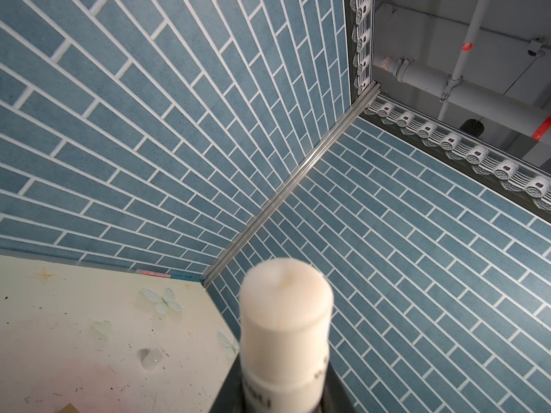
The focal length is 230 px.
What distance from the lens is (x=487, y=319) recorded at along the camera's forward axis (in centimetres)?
55.5

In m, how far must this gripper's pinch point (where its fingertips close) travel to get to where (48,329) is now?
0.46

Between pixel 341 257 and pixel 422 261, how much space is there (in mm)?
228

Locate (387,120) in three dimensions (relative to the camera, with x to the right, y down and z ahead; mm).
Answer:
(395, -278, 832)

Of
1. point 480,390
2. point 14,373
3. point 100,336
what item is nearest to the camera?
point 14,373

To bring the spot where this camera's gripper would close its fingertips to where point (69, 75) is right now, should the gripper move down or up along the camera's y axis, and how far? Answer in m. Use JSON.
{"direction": "up", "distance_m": 0.238}

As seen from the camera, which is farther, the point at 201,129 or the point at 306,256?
the point at 306,256

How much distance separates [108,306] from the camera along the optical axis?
0.47m

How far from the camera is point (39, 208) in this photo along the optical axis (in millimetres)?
426

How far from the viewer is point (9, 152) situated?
0.36 meters

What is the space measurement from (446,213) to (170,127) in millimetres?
756

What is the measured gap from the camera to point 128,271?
61.5cm

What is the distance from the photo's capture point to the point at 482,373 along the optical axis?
0.52 meters

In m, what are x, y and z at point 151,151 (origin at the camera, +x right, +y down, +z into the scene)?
(-0.259, -0.104, 0.497)

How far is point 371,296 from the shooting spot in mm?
664

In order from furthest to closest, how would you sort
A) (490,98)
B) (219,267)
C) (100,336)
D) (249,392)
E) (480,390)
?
(490,98) → (219,267) → (480,390) → (100,336) → (249,392)

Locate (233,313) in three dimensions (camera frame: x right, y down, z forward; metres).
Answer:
(-0.151, 0.358, 0.805)

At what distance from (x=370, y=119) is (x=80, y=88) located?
81.2cm

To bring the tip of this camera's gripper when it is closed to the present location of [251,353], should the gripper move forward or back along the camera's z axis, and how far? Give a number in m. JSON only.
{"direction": "back", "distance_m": 0.032}

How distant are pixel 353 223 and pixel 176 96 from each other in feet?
1.93

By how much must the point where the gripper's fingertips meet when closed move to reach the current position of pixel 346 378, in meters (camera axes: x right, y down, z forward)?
(0.202, 0.397, 0.527)

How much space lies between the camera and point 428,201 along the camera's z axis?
2.274 feet

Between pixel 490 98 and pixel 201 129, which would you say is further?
pixel 490 98

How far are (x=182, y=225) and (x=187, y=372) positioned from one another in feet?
1.14

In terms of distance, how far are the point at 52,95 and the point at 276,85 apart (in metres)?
0.43

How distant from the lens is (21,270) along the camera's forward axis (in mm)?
397

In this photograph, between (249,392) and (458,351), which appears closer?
(249,392)
